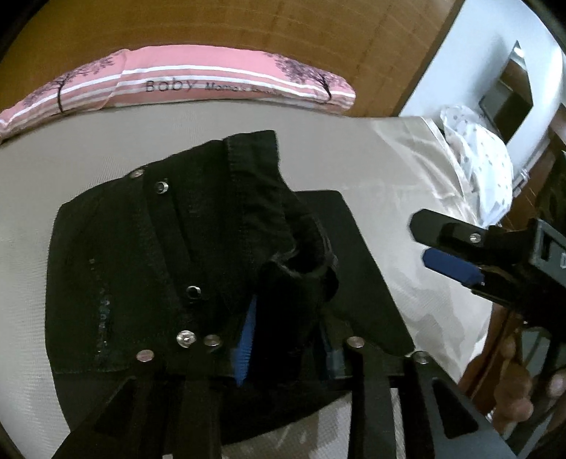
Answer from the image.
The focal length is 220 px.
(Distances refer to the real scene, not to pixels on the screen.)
Question: Distance between the spot at x=470, y=214 and the spot at x=201, y=348 please
Answer: 91.7 centimetres

Question: what is distance of the grey mattress seen at x=356, y=157 to the camera
Answer: 40.9 centimetres

Question: In terms of depth, which comes first from the camera: the spot at x=183, y=359 or the spot at x=246, y=118?
Answer: the spot at x=183, y=359

Question: Depth-wise, the pink striped pillow seen at x=196, y=84 or the spot at x=133, y=379: which comes first?
Answer: the spot at x=133, y=379

Question: Which has the lower depth value, the spot at x=256, y=178 or the spot at x=470, y=214?
Answer: the spot at x=256, y=178

Question: Tell me how far into the scene the spot at x=201, y=348 sits, measured from the camera.
Answer: 7.0 centimetres

Question: Please compute the straight-line distance between the grey mattress seen at x=356, y=157 and the pink striped pillow seen at x=196, y=84.
Answer: 33.7 centimetres

